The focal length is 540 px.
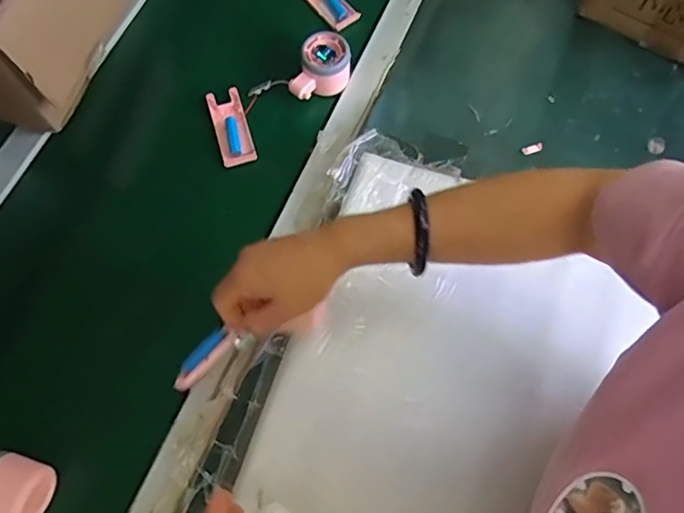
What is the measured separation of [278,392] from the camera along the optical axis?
1.796 ft

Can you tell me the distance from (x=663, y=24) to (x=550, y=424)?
507mm

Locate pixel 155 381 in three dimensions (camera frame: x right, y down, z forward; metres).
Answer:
(-0.249, 0.166, 0.713)

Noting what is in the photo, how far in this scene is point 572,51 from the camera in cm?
69.0

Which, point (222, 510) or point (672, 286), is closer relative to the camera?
point (672, 286)

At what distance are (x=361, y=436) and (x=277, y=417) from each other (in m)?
0.087

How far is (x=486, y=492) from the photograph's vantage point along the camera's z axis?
1.702ft

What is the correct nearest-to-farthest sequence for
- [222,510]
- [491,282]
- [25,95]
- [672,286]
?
1. [672,286]
2. [222,510]
3. [491,282]
4. [25,95]

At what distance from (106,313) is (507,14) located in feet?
2.182

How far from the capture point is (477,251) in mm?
440

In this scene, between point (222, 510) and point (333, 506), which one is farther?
point (333, 506)

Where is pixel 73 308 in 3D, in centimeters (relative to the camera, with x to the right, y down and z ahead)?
(-35.5, 6.9, 71.0)

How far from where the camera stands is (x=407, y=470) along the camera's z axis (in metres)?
0.533

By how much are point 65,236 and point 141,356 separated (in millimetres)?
190

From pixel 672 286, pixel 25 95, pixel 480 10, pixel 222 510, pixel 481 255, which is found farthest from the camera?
pixel 480 10

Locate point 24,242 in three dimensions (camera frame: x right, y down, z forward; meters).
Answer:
(-0.416, -0.019, 0.701)

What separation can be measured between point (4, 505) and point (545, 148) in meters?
0.696

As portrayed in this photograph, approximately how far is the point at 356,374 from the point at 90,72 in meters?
0.497

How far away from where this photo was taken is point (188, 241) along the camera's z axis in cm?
73.9

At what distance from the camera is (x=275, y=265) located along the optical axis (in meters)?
0.414

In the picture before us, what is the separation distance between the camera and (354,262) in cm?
41.8

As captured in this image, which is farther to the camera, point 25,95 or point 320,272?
point 25,95

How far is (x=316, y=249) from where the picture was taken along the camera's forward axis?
0.411m
